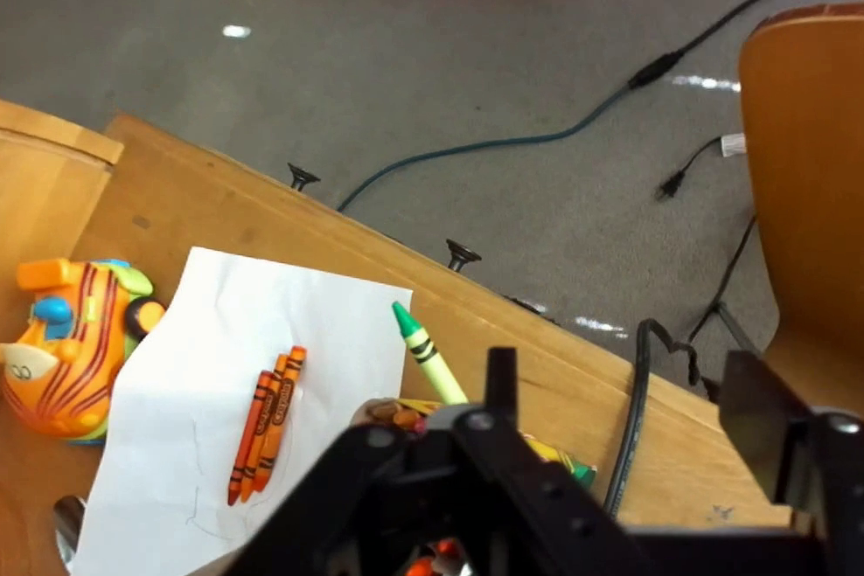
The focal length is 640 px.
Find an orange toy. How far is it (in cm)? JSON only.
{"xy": [73, 358], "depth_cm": 39.6}
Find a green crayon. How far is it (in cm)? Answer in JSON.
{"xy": [433, 358], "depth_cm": 22.8}
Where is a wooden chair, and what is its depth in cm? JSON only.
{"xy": [846, 218], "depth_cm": 38.3}
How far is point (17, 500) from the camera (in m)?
0.474
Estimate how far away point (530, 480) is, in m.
0.098
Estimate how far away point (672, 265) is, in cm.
107.5
